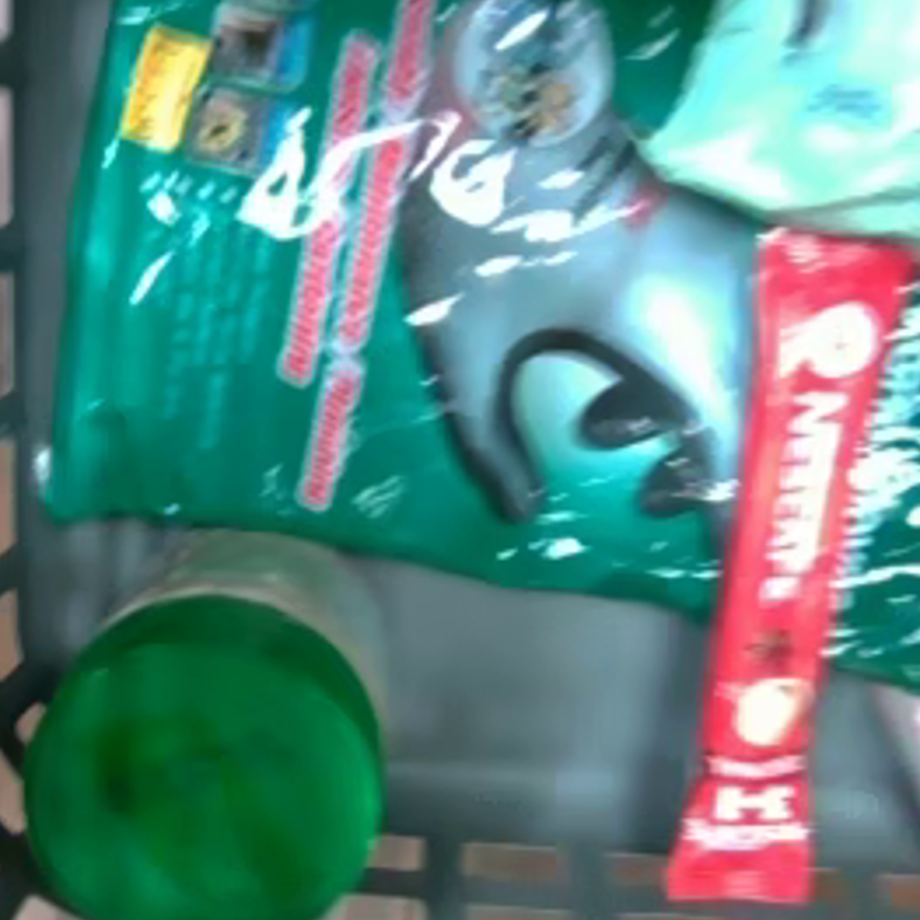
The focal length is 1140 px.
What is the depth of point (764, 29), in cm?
22.7
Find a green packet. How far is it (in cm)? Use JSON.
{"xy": [411, 327], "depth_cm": 24.3}
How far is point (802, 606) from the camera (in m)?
0.26
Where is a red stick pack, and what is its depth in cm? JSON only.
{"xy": [830, 281], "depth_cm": 24.2}
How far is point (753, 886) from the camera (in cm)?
27.2
